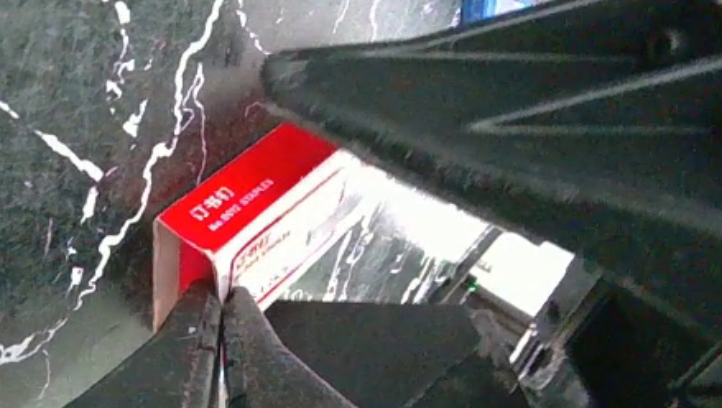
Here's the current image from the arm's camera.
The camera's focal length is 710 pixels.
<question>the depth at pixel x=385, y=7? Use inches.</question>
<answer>I'd estimate 6.9 inches.</answer>
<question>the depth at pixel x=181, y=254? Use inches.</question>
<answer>I'd estimate 5.2 inches.</answer>
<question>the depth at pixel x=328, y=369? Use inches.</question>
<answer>I'd estimate 6.7 inches.</answer>
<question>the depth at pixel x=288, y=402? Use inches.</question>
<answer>I'd estimate 3.3 inches.</answer>
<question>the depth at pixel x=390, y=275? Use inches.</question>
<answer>I'd estimate 14.0 inches.</answer>
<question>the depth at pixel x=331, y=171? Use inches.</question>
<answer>I'd estimate 6.1 inches.</answer>
